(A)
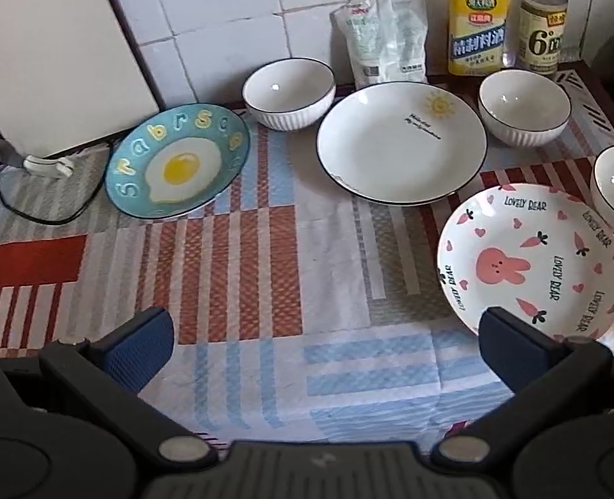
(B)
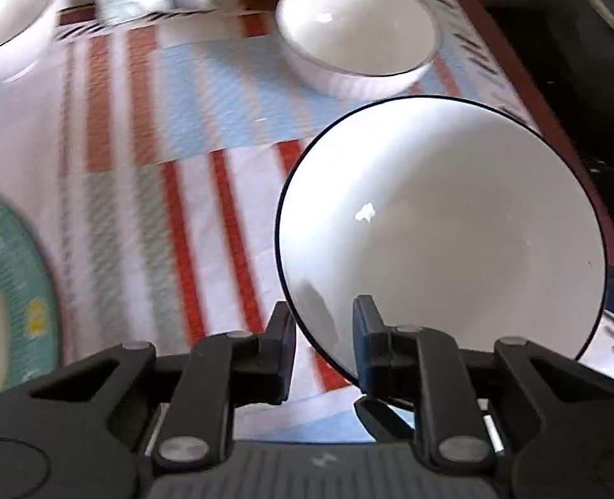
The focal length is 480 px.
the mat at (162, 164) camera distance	31.5 cm
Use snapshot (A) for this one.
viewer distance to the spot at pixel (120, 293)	52.2 cm
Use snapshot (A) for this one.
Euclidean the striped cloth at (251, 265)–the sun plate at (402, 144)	23.7 cm
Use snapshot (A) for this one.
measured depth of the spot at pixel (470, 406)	45.1 cm
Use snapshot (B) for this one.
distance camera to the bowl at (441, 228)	17.9 cm
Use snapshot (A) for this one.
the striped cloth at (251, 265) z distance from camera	51.6 cm
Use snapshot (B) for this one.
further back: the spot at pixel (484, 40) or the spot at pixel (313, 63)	the spot at pixel (484, 40)
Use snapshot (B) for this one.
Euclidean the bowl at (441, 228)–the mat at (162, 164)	21.0 cm
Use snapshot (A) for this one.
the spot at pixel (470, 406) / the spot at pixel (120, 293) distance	40.2 cm
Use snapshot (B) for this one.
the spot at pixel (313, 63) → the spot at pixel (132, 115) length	14.2 cm
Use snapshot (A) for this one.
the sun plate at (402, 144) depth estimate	57.3 cm
